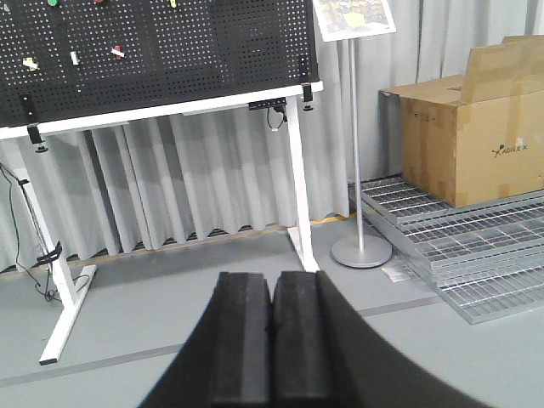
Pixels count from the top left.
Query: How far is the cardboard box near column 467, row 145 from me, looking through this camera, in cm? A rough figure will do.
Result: Approximately 174 cm.
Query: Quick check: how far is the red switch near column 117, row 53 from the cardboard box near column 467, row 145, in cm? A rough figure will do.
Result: Close to 136 cm.
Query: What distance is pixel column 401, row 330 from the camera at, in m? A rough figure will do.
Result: Roughly 1.45 m.
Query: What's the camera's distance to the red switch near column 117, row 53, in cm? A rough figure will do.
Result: Looks like 129 cm.
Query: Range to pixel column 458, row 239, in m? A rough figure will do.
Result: Pixel column 458, row 239 sits about 1.75 m away.
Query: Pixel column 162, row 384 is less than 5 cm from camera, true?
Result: no
